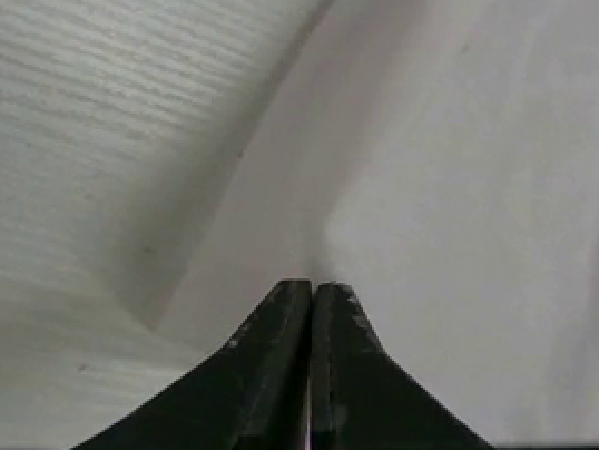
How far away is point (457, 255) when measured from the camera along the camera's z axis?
23.9 centimetres

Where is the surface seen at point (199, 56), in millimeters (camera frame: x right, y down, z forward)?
(-22, -37, 192)

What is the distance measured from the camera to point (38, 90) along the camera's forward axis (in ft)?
0.571

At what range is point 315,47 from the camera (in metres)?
0.208

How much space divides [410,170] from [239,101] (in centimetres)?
5.5

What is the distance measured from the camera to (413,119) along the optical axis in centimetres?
22.8

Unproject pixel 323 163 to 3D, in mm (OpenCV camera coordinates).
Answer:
(6, -15, 214)

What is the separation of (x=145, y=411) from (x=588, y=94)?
211 mm

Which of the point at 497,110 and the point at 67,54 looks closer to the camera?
the point at 67,54

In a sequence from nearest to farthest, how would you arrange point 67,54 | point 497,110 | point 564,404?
point 67,54 < point 497,110 < point 564,404

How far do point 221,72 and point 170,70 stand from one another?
12 millimetres

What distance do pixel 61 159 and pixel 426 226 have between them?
0.100 m

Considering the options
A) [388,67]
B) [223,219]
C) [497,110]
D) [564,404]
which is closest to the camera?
[223,219]

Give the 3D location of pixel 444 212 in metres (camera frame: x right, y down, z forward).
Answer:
(0.040, -0.003, 0.235)

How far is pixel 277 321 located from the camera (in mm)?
123

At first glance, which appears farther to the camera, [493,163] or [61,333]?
[493,163]

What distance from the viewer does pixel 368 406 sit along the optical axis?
0.293 ft

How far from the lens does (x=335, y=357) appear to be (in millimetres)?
106

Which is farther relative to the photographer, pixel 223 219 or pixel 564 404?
pixel 564 404

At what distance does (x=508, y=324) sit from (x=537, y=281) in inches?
0.66

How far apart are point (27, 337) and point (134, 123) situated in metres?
0.049

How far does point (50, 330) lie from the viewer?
7.04 inches

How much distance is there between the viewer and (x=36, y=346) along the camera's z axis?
178 mm
